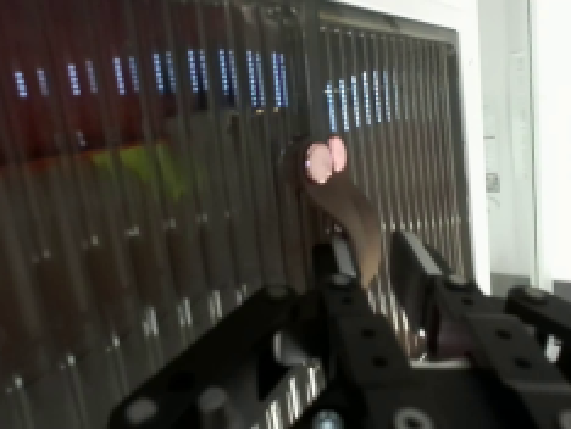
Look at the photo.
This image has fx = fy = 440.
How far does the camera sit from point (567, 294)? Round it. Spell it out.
three hundred one centimetres
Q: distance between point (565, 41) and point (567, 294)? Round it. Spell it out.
one hundred sixty-eight centimetres
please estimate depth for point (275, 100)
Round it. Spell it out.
nineteen centimetres
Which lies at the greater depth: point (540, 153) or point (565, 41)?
point (565, 41)
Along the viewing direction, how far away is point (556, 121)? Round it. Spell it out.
two hundred eighty-eight centimetres
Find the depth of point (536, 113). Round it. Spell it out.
one hundred thirty-six centimetres
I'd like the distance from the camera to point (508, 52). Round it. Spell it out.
one hundred thirty-seven centimetres
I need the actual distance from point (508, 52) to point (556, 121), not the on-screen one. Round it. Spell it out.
one hundred eighty-six centimetres
